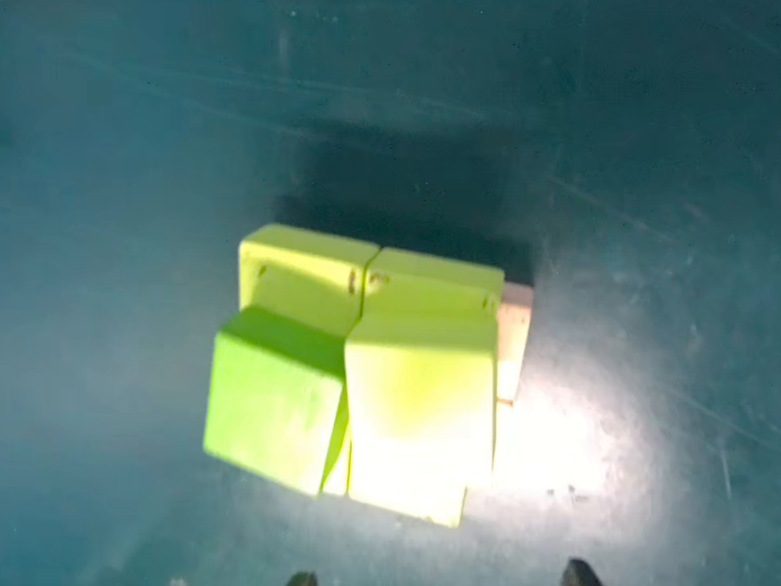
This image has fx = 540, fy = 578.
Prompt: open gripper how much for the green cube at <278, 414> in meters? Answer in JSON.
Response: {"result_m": 0.031}

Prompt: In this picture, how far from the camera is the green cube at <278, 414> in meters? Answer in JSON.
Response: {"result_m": 0.116}

